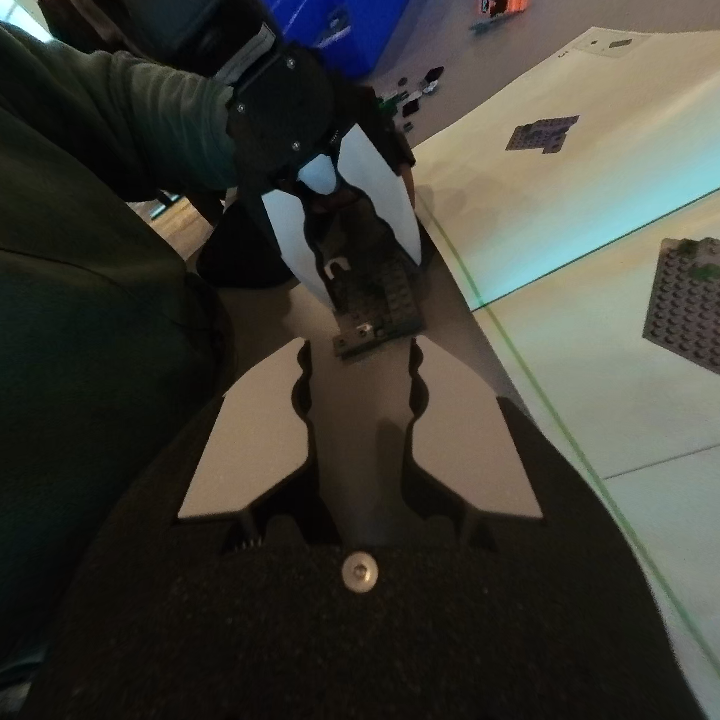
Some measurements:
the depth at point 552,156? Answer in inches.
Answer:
7.1 in
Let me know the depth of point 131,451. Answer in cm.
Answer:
21.3 cm
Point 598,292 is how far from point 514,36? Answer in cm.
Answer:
29.1 cm
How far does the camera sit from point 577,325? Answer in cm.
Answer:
14.8 cm
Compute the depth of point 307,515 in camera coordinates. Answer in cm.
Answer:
16.6 cm
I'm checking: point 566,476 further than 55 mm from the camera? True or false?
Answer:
true
